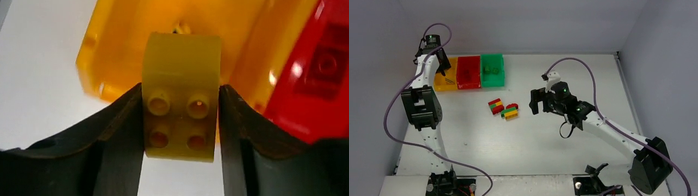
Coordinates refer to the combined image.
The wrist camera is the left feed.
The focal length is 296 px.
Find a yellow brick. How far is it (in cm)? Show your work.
Pixel: (181, 60)
Opposite edges: (175, 158), (184, 34)
Span in the image = sqrt((184 - 175)^2 + (158 - 34)^2) = 124 px
Physical span: about 5.5 cm
Distance from the camera = focal length * physical span / span in the image = 296 * 5.5 / 124 = 13.1 cm
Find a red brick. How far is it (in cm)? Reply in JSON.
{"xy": [328, 63], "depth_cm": 23.4}
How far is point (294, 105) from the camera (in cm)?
26.3
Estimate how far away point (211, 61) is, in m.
0.12
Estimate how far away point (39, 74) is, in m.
0.26
